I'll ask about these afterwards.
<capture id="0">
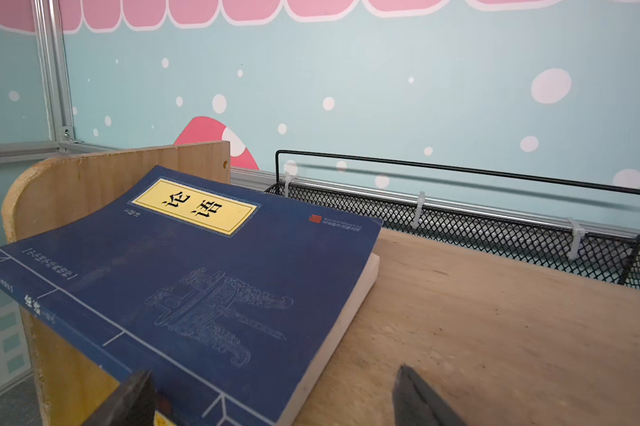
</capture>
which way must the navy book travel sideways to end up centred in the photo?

right

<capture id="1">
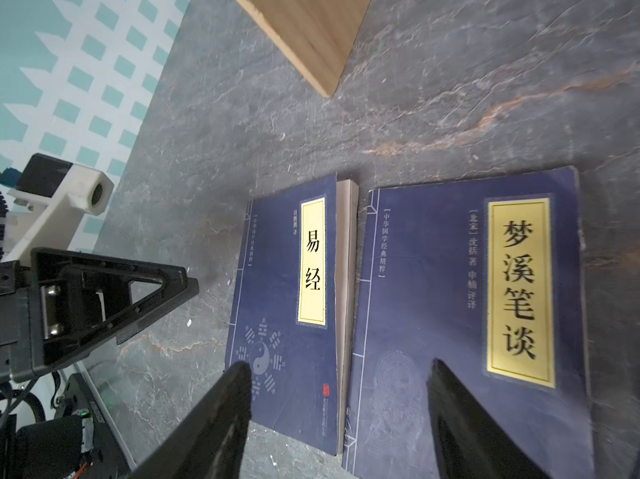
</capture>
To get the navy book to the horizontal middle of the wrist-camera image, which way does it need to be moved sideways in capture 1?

left

